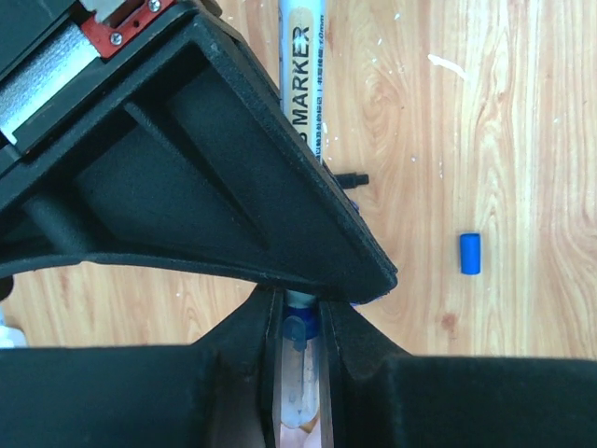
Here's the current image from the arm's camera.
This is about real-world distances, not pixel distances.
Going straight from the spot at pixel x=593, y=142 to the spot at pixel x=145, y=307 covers 455 millimeters.
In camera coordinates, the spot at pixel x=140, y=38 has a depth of 78 millimeters.
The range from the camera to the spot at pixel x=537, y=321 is 319 millimeters.
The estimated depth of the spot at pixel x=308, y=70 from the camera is 100 millimeters.
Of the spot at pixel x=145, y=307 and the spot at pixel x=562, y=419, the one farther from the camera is the spot at pixel x=145, y=307.
